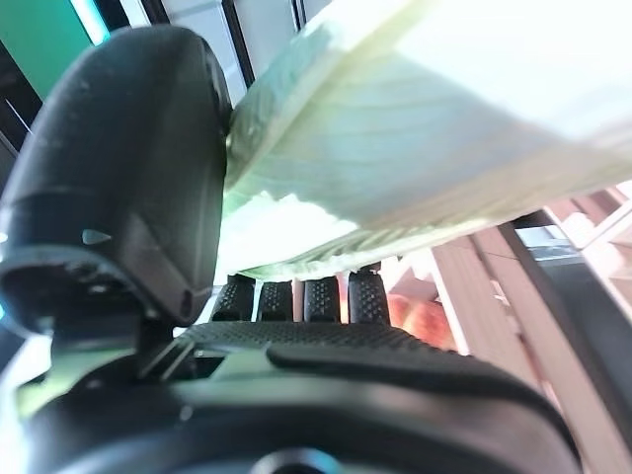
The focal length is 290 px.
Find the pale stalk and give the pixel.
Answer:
[444, 129]

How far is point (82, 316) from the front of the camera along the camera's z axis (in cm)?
4.9
